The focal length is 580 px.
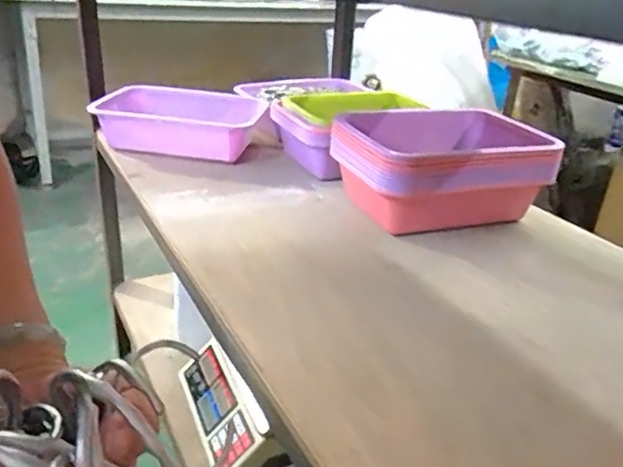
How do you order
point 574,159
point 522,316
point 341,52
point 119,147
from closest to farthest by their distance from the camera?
point 522,316 → point 119,147 → point 341,52 → point 574,159

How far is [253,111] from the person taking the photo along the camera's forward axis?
1153mm

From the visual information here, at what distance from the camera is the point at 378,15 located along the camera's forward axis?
2169 mm

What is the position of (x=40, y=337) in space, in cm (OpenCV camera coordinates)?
(-13.6, 5.2, 29.2)

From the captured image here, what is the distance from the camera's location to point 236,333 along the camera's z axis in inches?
23.06

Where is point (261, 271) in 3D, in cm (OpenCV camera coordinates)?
(-6.0, 4.6, 69.7)

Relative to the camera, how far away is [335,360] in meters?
0.566

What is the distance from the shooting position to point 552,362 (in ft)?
1.956

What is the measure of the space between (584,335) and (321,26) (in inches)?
68.70

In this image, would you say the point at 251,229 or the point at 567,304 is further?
the point at 251,229

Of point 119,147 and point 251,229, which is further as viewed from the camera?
point 119,147

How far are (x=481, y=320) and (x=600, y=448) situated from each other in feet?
0.680

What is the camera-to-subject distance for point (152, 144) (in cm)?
102.5

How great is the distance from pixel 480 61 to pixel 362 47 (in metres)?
0.731

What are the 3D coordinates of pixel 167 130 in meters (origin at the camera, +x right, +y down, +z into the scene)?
(-0.254, -0.183, 1.027)

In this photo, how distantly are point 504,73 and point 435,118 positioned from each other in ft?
2.713

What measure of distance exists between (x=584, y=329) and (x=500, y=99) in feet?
4.037

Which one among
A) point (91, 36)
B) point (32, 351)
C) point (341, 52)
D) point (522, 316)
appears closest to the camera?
point (32, 351)

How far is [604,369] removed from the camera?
1.909 ft

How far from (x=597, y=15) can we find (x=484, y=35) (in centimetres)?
156.1

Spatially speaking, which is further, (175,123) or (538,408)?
(175,123)

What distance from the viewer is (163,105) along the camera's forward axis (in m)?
1.132

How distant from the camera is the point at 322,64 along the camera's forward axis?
7.207ft
